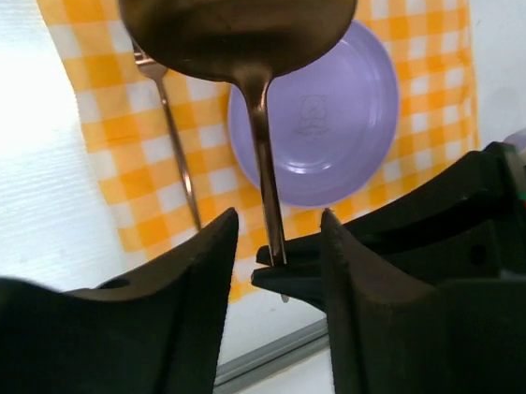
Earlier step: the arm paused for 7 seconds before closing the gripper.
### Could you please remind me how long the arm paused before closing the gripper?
7 seconds.

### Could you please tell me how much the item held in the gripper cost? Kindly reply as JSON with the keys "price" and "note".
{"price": null, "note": "The price can't be told from the photo."}

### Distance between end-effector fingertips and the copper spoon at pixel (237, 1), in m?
Distance is 0.082 metres.

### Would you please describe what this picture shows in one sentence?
A black gripper holds a dark, coppery spoon above a purple plate and a fork on an orange and white checked cloth.

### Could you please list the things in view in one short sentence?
In view are a spoon, a fork, a purple plate, a checked cloth, a white surface and a black gripper.

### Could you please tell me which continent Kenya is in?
Africa.

